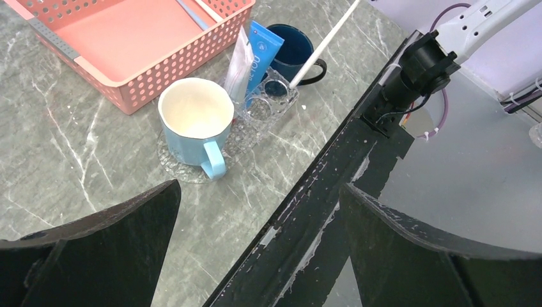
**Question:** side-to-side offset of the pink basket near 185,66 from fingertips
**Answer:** left by 13.1 cm

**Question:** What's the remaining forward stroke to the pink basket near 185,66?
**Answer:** 30.0 cm

